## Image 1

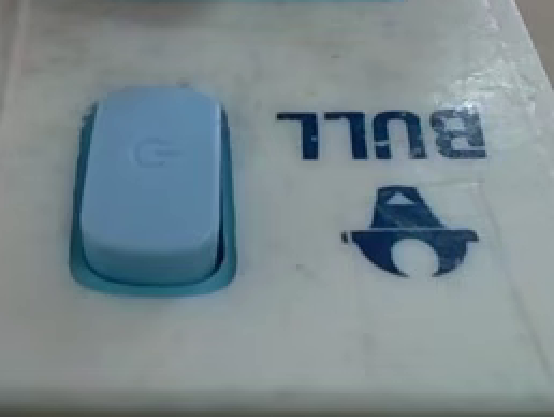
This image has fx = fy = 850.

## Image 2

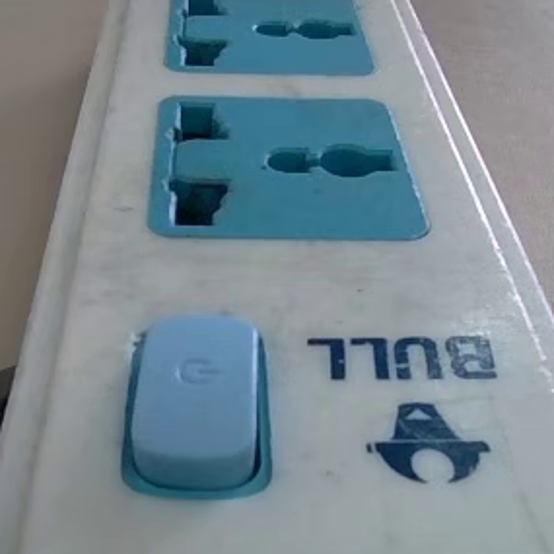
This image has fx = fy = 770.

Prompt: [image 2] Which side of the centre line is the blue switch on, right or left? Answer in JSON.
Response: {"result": "left"}

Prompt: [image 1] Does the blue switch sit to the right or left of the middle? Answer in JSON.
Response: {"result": "left"}

